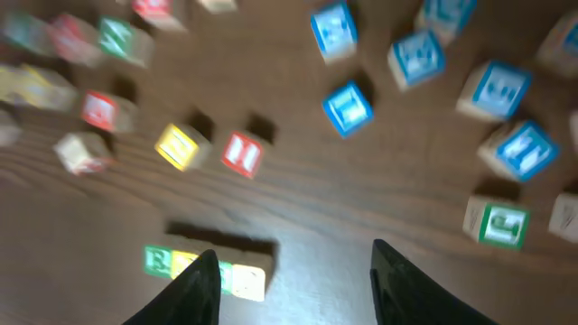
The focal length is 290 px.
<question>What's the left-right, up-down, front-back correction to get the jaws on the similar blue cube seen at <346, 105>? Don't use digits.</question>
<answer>right: forty-six millimetres, then up: sixteen millimetres, then forward: one hundred fifty-six millimetres</answer>
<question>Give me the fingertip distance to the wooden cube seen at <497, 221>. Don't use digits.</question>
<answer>two hundred millimetres</answer>
